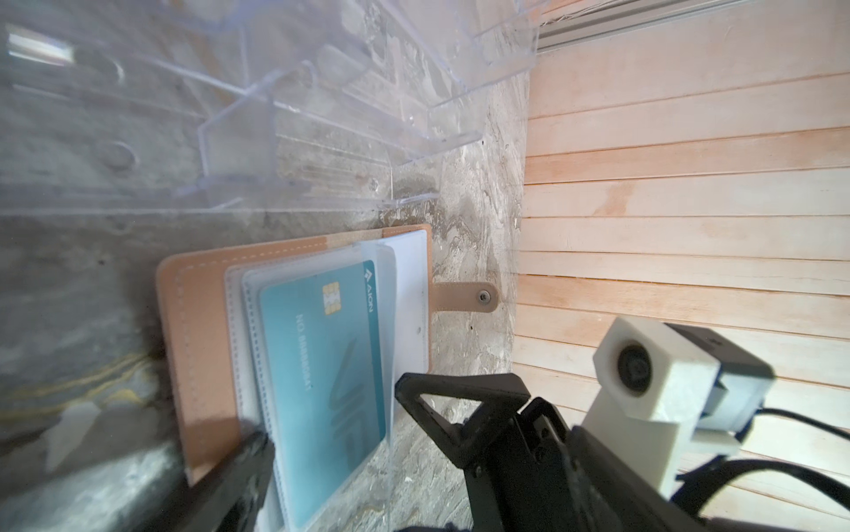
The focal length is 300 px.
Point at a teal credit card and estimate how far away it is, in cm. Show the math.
Location: (320, 311)
Opposite edges: (314, 275), (330, 496)
Span in the image = √((330 − 314)² + (496 − 275)²) = 222 px
Real span ≈ 8.8 cm
Depth = focal length × real span / span in the image = 300 × 8.8 / 222 = 11.9 cm
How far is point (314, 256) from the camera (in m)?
0.110
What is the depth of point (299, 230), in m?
0.115
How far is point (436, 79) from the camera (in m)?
0.209
